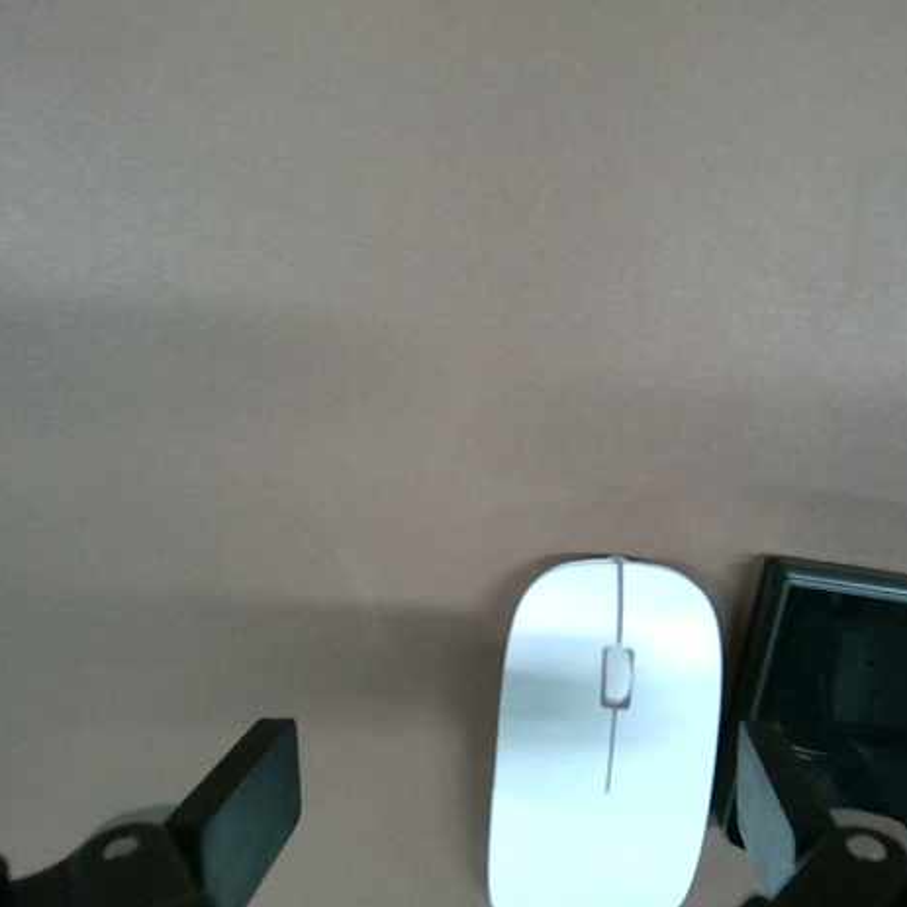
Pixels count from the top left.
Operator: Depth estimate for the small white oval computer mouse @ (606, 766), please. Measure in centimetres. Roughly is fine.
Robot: Around 19 centimeters
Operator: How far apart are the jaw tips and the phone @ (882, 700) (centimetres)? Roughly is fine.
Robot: Around 10 centimeters
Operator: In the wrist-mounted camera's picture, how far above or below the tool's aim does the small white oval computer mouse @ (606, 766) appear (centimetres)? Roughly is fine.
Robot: Down: 1 centimeter
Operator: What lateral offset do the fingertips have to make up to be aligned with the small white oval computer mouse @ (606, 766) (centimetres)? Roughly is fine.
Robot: Right: 2 centimeters
